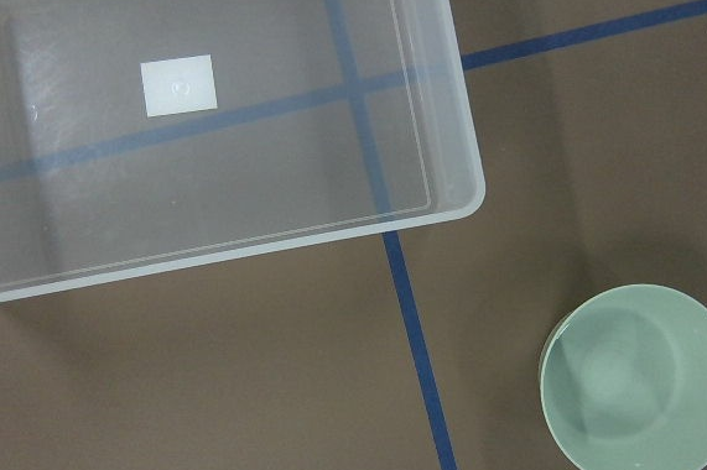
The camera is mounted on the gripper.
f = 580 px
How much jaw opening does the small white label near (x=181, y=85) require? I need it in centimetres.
Around 4.5 centimetres
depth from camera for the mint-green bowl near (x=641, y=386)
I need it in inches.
Around 15.0 inches
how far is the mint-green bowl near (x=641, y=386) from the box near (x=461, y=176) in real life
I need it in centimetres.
Around 19.7 centimetres
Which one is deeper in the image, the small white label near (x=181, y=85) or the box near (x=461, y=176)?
The small white label
